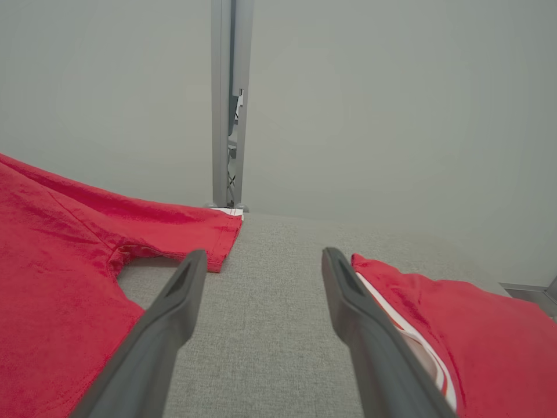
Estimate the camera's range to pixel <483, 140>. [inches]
Around 25.7 inches.

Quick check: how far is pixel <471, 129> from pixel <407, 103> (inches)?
Around 6.2 inches.

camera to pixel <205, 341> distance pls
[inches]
Around 7.6 inches.

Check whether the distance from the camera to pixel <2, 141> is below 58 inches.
Yep.

